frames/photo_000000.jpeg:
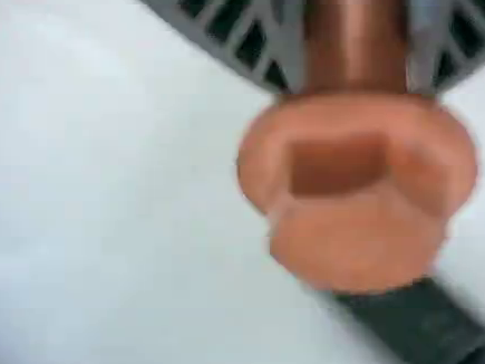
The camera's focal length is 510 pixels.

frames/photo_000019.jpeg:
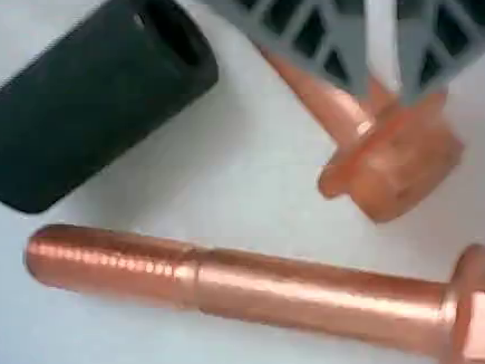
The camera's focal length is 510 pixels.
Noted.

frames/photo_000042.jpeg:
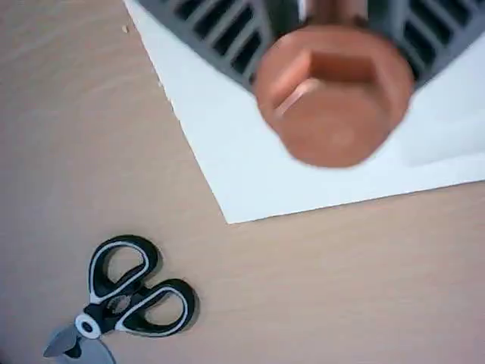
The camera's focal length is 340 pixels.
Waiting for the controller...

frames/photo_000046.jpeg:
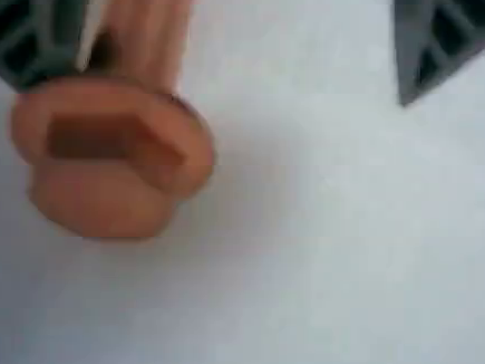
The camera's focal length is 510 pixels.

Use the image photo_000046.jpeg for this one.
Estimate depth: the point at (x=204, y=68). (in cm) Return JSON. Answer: {"result_cm": 13.6}
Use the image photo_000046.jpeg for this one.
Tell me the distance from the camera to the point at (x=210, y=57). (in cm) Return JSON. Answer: {"result_cm": 13.5}
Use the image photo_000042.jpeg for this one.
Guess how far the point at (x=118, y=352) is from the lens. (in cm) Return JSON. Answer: {"result_cm": 27.5}
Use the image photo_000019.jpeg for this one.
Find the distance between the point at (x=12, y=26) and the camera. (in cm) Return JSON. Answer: {"result_cm": 13.7}
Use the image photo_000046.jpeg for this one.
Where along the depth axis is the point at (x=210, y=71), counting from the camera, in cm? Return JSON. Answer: {"result_cm": 13.6}
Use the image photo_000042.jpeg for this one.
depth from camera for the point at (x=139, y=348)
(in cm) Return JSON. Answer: {"result_cm": 26.9}
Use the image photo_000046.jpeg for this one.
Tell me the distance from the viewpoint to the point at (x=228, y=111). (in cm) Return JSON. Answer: {"result_cm": 13.9}
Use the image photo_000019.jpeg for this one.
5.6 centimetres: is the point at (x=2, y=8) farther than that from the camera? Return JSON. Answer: {"result": true}
